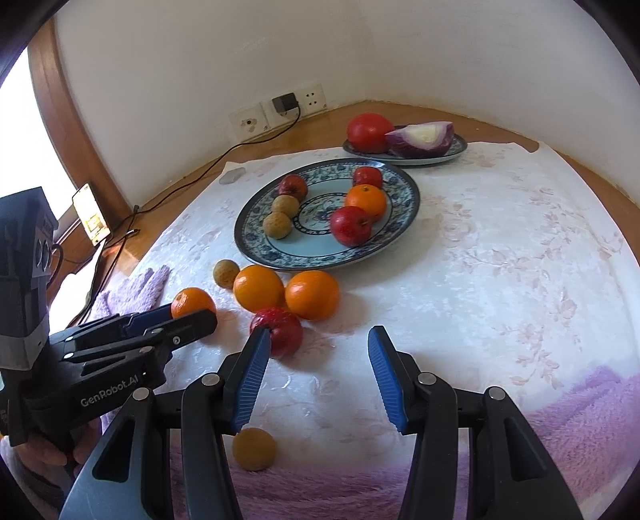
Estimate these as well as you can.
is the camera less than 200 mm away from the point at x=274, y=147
no

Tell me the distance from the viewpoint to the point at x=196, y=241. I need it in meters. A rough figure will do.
Roughly 0.27 m.

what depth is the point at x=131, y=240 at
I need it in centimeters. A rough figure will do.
Approximately 37 cm.

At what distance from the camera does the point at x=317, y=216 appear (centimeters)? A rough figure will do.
Estimated at 23 cm.

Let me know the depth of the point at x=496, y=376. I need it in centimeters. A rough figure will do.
Around 10 cm.

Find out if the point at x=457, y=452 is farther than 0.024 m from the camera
yes

